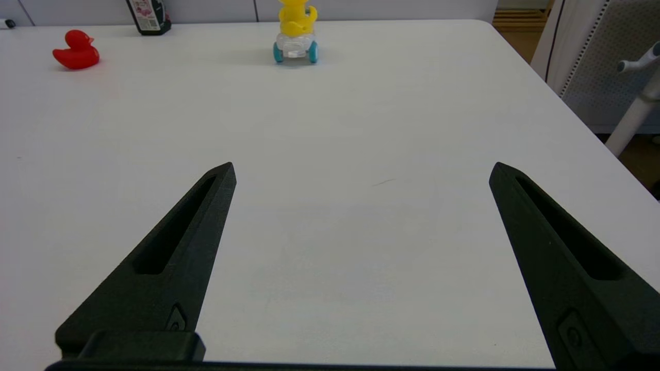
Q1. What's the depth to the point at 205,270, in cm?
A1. 10.1 centimetres

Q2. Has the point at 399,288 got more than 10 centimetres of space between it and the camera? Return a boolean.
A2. true

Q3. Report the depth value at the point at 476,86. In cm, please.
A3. 43.4 centimetres

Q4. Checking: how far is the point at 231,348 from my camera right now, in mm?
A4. 229 millimetres

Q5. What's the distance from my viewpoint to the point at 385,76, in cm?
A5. 45.0 centimetres

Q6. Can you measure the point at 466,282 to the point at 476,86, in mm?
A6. 285 millimetres

